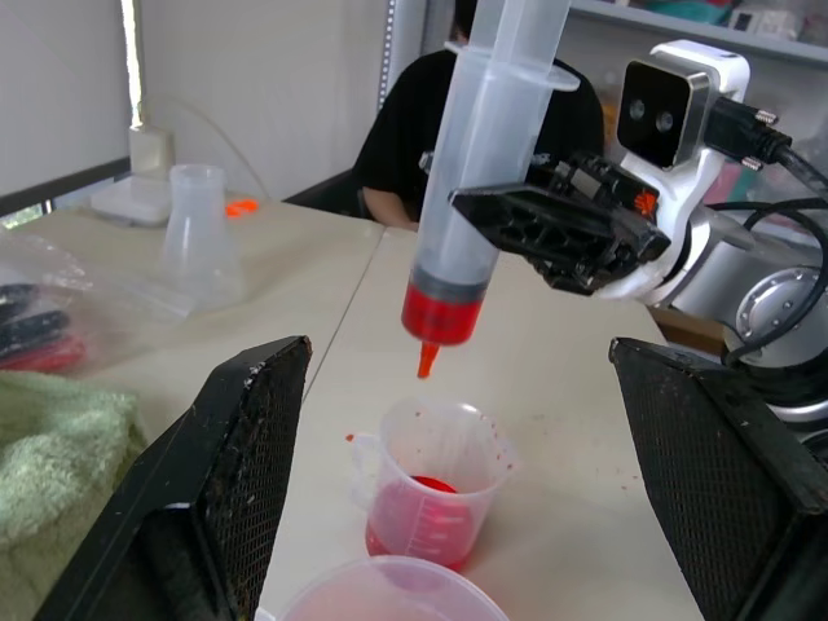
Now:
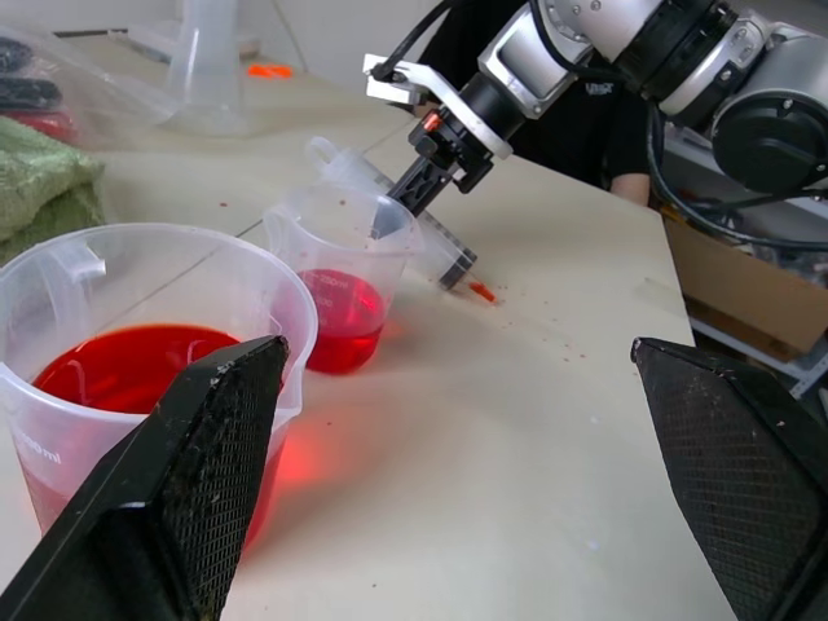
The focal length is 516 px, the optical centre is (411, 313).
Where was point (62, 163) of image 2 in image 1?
[116, 424]
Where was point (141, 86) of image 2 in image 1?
[144, 285]
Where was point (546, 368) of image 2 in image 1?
[612, 505]
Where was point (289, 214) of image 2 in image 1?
[376, 447]
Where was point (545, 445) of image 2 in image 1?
[649, 604]
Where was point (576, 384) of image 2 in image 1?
[644, 516]
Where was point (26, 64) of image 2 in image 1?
[35, 302]
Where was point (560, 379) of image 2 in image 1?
[629, 515]
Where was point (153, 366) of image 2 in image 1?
out of view
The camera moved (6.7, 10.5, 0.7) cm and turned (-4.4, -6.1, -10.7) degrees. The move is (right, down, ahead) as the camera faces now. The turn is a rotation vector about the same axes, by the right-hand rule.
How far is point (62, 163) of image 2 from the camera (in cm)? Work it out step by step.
Same point in image 1: (116, 424)
Lens distortion: small
Corrected for the turn = (116, 424) rotated by (4.4, 6.1, 10.7) degrees = (176, 331)
Parallax in y = 331 − 163 = 168 px
Pixels from centre = 331 − 313 = 18 px
Depth = (focal length × move down − pixels from centre × move ahead) ÷ parallax = (516 × 10.5 − 18 × 0.7) ÷ 168 = (5418 − 12.6) ÷ 168 = 5405.4 ÷ 168 = 32.2 cm
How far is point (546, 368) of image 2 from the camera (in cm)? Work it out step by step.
Same point in image 1: (612, 505)
Lens distortion: small
Corrected for the turn = (612, 505) rotated by (4.4, 6.1, 10.7) degrees = (634, 508)
Parallax in y = 508 − 368 = 140 px
Pixels from centre = 508 − 313 = 195 px
Depth = (focal length × move down − pixels from centre × move ahead) ÷ parallax = (516 × 10.5 − 195 × 0.7) ÷ 140 = (5418 − 136.5) ÷ 140 = 5281.5 ÷ 140 = 37.7 cm
